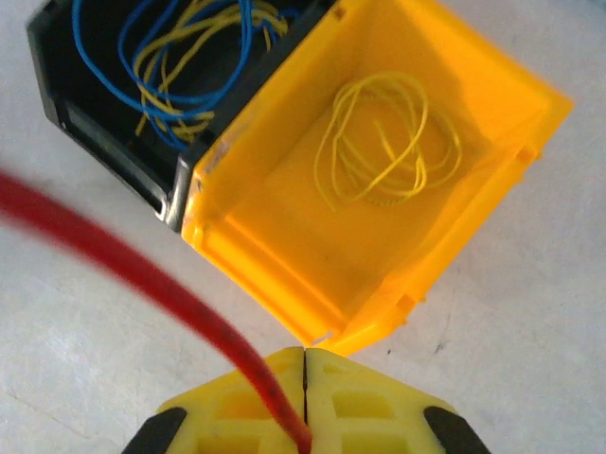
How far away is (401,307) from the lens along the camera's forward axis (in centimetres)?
17.1

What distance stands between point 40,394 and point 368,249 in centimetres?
25.1

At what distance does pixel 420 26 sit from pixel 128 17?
17.4cm

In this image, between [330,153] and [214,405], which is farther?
[330,153]

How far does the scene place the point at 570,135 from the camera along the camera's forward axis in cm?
24.8

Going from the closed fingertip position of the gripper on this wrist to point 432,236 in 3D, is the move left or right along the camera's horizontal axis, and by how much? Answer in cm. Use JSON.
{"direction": "right", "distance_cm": 7.0}

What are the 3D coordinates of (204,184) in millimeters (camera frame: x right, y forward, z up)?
(-46, 183, 21)

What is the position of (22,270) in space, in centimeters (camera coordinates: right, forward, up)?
(-20.0, 26.7, -3.0)

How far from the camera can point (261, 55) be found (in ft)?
0.843

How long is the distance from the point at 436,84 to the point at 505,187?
7.5cm

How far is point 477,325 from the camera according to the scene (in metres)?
0.243

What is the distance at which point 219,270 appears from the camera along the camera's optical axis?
257 millimetres

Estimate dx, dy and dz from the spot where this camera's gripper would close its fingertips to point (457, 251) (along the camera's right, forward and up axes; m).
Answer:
(0.073, 0.080, 0.024)

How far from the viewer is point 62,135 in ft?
0.892

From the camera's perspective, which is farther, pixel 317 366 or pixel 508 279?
pixel 508 279

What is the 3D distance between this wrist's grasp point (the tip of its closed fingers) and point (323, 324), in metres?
0.117

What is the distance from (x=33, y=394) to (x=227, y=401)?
27.1 centimetres

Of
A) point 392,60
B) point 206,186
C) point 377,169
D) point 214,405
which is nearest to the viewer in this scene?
point 214,405

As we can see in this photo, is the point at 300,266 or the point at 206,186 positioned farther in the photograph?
the point at 300,266

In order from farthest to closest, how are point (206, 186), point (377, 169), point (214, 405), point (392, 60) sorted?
1. point (377, 169)
2. point (392, 60)
3. point (206, 186)
4. point (214, 405)

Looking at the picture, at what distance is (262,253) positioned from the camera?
0.233m

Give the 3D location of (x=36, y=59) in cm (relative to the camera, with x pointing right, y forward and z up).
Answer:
(-14.6, 20.5, 9.4)

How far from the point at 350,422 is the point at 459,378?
0.216m

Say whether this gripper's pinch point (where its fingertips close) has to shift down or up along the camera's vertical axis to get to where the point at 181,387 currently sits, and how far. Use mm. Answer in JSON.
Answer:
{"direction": "down", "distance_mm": 74}

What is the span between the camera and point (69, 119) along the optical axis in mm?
236

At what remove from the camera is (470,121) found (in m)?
0.220
